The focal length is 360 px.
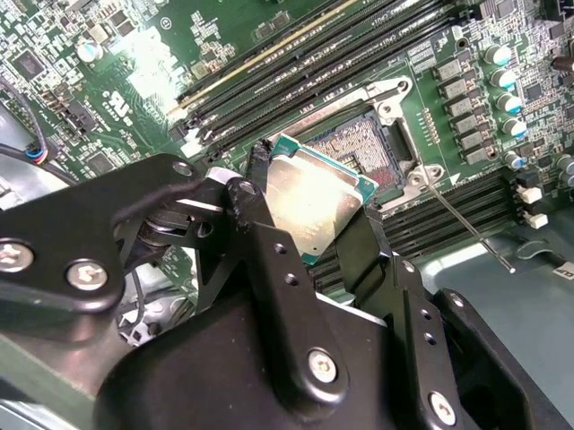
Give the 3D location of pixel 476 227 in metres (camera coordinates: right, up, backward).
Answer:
(0.122, -0.009, -0.225)

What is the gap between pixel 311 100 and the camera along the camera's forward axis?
0.599 ft

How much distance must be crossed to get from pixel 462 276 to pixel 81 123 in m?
0.242

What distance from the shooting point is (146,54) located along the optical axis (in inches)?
6.85

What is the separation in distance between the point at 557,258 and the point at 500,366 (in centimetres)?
14.7

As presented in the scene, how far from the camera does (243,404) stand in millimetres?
58

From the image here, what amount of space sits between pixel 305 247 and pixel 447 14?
0.411 ft

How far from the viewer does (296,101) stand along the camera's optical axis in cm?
18.3

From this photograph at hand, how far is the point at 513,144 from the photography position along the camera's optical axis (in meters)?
0.197

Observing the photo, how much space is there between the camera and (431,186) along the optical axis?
201mm

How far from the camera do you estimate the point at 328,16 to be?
16.3cm

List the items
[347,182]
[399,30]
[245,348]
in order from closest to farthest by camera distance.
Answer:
[245,348] → [347,182] → [399,30]

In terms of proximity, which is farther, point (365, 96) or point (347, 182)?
point (365, 96)

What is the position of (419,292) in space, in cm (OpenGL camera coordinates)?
(4.1, -2.4, -10.7)

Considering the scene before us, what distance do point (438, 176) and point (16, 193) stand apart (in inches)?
10.51

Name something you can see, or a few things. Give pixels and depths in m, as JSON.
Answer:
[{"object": "cpu", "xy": [314, 193], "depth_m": 0.142}, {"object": "thin locking lever", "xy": [467, 224], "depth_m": 0.216}]

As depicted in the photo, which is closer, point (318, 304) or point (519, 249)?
point (318, 304)

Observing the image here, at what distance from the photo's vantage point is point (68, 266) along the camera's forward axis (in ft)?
0.202
